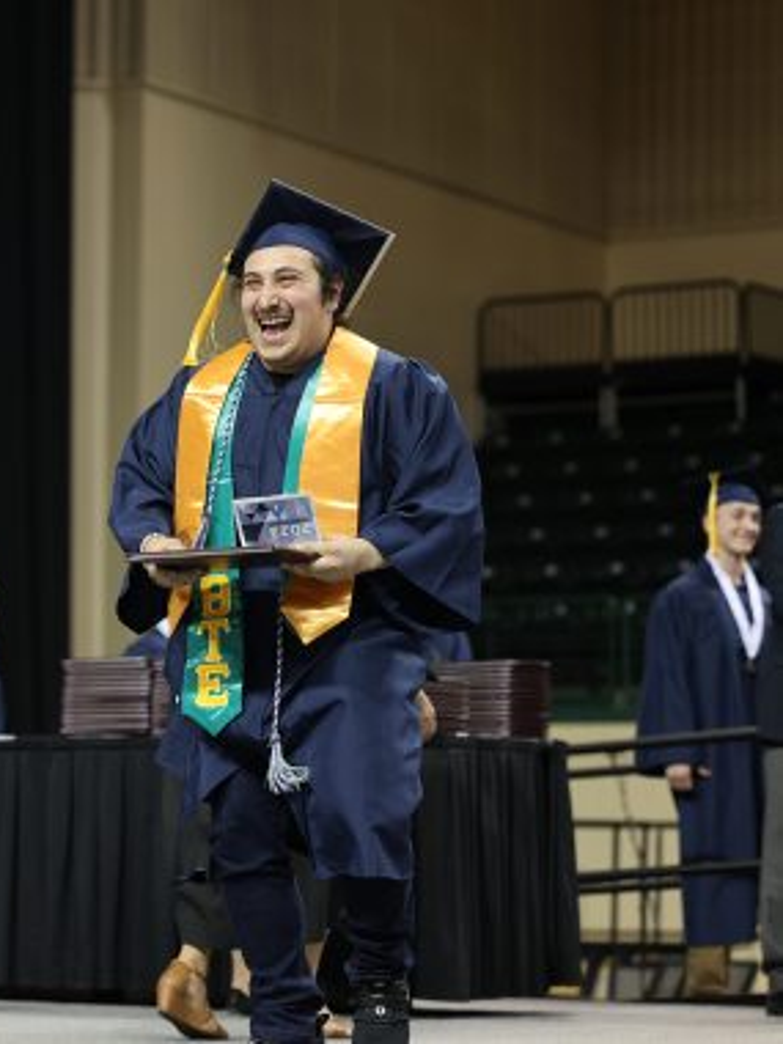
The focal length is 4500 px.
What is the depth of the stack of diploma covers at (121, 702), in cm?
1353.7
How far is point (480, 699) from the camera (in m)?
13.047
